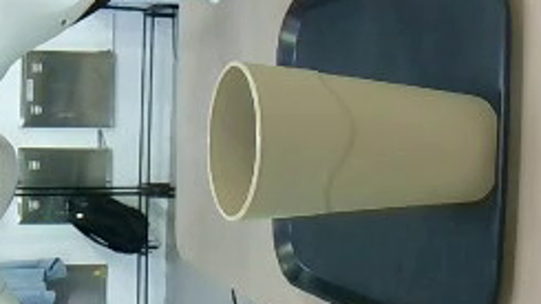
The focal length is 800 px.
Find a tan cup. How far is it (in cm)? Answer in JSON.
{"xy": [305, 142], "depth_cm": 39.8}
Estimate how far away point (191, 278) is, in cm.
397.2
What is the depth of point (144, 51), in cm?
414.1
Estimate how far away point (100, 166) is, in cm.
415.7
